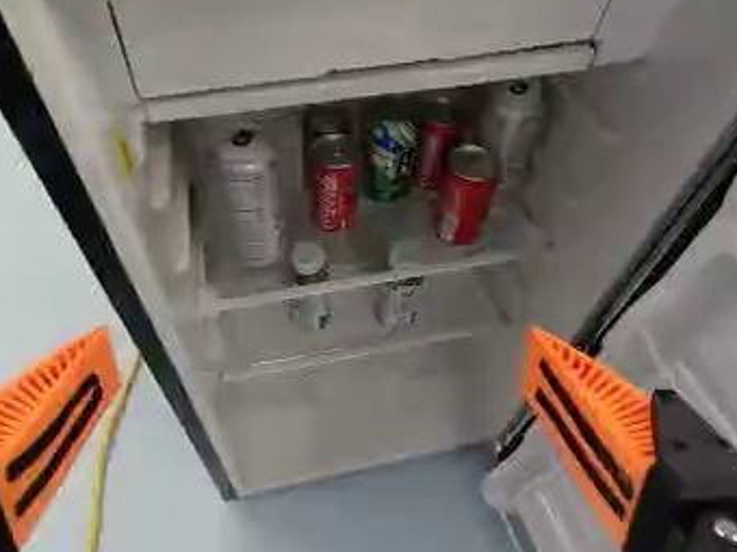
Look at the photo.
Query: Before I do anything, I need to know how wide the tilted red can @ 467,195 is. Answer in cm. Format: JSON
Result: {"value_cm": 5.2}
Query: The tall white can @ 248,200 is how far from the tilted red can @ 467,195? Answer in cm. Format: JSON
Result: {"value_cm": 22.0}
Query: How far do you reckon the green can @ 389,154 is from the small bottle @ 313,269? Answer in cm. Format: JSON
Result: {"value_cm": 15.9}
Query: How long does the tilted red can @ 467,195 measure from end to end? Answer in cm. Format: JSON
Result: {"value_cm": 10.8}
